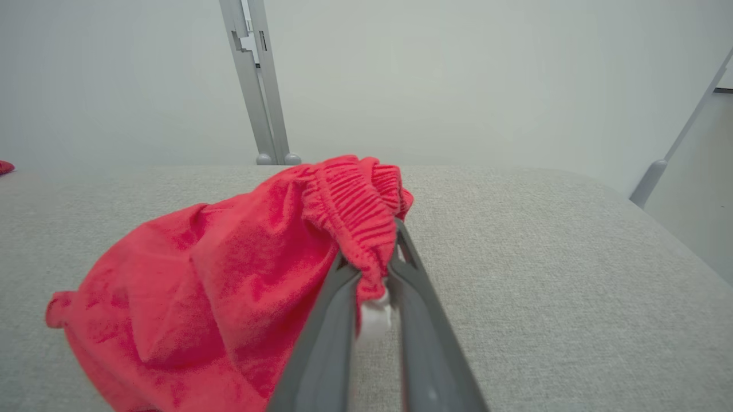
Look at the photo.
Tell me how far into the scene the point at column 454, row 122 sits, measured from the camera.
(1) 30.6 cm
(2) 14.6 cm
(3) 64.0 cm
(3)
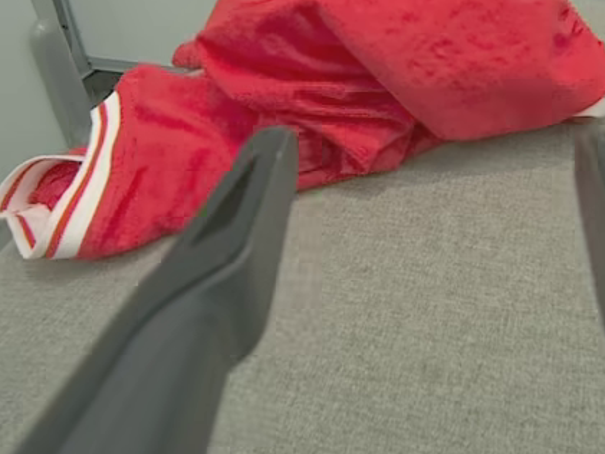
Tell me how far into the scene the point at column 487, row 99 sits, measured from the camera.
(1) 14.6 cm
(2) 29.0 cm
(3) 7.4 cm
(2)
